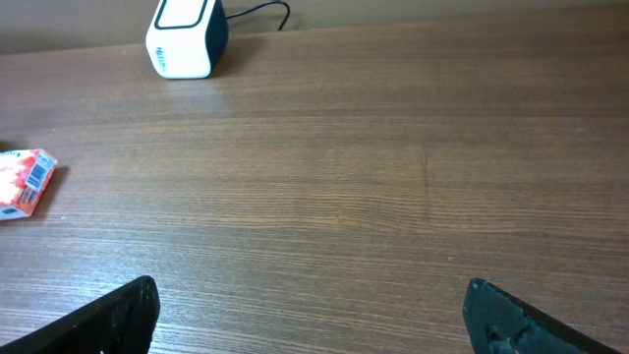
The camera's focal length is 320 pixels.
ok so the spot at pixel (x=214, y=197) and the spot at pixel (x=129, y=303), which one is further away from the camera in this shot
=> spot at pixel (x=214, y=197)
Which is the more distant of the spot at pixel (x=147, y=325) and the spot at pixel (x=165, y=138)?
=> spot at pixel (x=165, y=138)
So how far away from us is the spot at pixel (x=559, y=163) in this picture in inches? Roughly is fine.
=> 11
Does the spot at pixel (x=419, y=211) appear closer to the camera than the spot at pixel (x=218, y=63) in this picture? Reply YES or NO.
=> YES.
